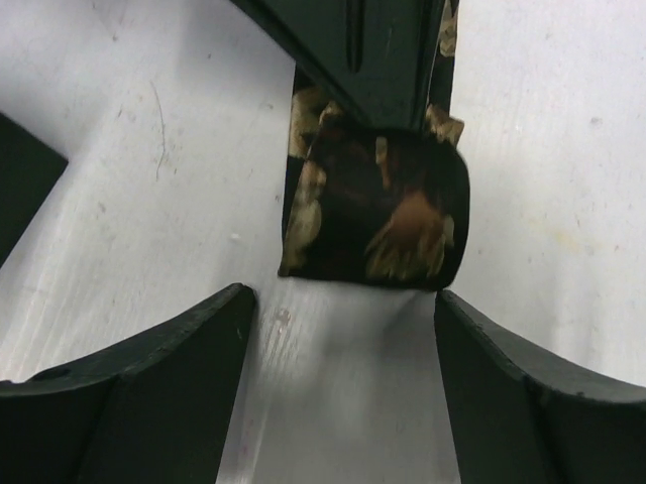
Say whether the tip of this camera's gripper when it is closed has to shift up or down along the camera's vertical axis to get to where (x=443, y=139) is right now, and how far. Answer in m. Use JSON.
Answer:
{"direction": "up", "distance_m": 0.049}

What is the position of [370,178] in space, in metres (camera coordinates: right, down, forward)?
(0.013, -0.017, 0.119)

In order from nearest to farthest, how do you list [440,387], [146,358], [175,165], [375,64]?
1. [146,358]
2. [375,64]
3. [440,387]
4. [175,165]

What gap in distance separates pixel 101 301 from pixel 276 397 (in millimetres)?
69

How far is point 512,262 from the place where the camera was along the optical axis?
15.7 centimetres

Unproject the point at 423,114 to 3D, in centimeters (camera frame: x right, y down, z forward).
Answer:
(3.0, -3.7, 12.7)

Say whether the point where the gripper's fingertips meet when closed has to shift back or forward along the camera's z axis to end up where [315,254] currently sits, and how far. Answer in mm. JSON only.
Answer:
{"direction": "back", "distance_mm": 25}

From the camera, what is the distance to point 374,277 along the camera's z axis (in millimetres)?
127

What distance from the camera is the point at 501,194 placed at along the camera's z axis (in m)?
0.163

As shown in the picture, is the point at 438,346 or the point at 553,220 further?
the point at 553,220

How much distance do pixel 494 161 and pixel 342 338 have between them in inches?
3.52

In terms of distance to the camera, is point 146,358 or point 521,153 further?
point 521,153

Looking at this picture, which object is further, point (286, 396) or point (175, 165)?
point (175, 165)

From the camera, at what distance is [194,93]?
0.574ft

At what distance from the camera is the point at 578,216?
0.525 ft

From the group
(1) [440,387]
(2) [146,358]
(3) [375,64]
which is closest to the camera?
(2) [146,358]

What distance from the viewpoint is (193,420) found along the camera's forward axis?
102mm

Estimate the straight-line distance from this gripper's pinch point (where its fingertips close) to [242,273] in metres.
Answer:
0.036

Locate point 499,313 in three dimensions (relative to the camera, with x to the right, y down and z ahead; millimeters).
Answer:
(63, 26, 152)

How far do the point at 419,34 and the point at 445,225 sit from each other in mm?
53

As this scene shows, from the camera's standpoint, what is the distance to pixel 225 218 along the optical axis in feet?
0.534

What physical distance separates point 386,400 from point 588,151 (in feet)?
0.411

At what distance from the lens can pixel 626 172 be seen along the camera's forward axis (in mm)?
164

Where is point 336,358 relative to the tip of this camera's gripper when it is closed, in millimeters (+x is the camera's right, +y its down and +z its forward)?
(-1, 21, 1)

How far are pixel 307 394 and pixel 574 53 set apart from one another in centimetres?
17.5

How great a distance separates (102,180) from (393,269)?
0.375ft

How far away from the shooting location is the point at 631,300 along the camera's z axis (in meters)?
0.152
